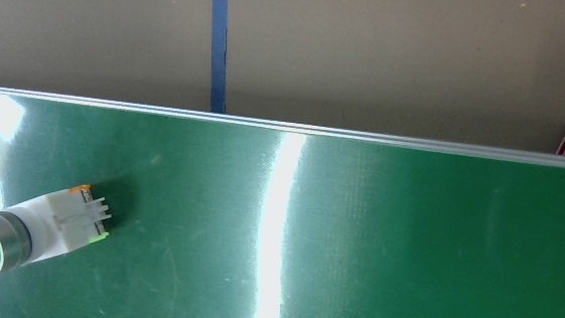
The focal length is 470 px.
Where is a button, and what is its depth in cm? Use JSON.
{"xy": [56, 227], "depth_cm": 23.7}
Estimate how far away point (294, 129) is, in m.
0.21
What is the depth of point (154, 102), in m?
0.31
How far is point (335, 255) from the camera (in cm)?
21.8
